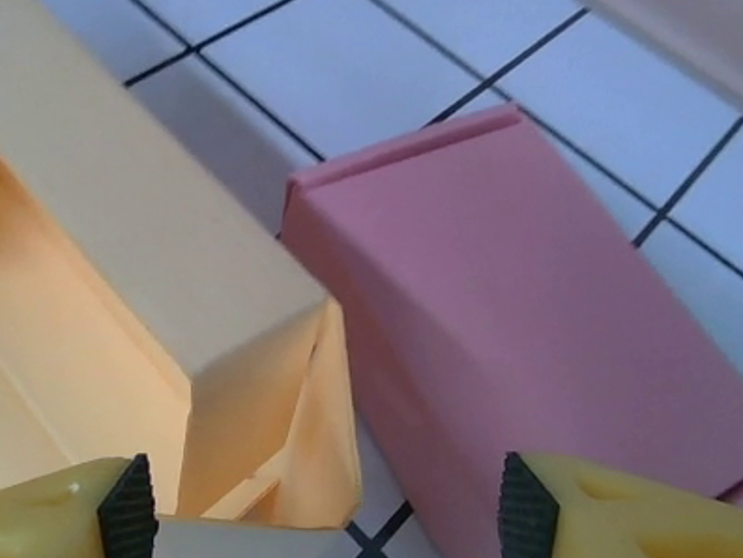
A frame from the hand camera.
State whether the pink box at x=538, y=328 appears left or right of the gripper. Right
Project the fingertip-to-pink box vector onto the approach axis: how long is it? No need to be exact. 125 mm
